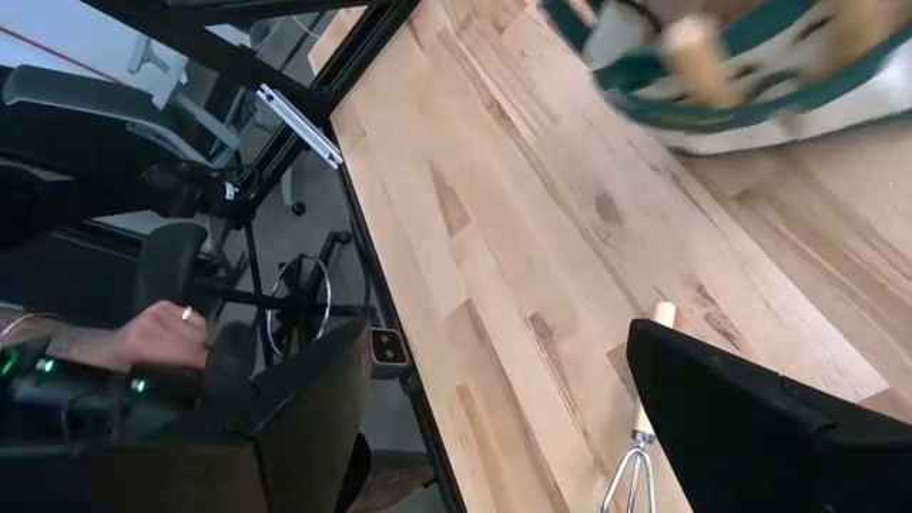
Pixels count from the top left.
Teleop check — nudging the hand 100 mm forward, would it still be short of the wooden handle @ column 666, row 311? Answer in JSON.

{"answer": true}

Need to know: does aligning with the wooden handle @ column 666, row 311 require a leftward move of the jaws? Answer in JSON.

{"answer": false}

